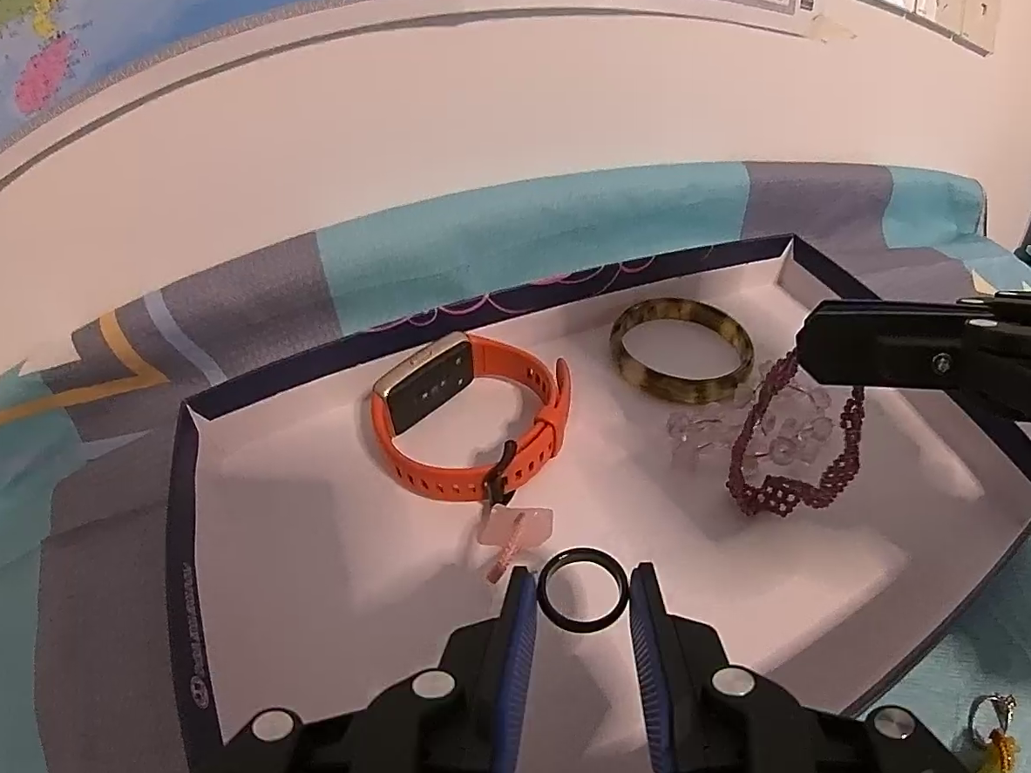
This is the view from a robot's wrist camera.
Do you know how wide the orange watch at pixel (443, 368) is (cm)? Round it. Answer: 7
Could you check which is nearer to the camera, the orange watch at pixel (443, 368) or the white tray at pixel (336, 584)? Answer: white tray
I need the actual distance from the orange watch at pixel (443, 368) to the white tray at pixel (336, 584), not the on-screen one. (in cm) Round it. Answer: 9
